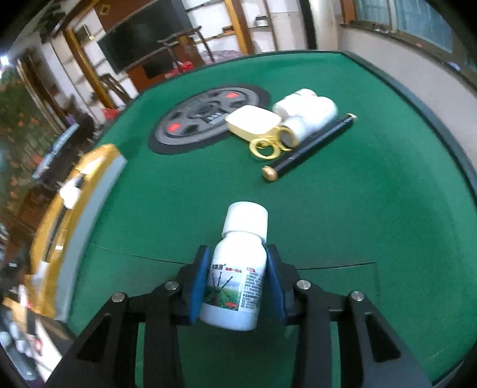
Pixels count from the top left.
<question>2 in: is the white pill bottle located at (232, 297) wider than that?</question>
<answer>no</answer>
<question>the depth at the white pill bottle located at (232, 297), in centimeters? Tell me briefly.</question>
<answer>Looking through the camera, the white pill bottle located at (232, 297) is about 8.6 cm away.</answer>
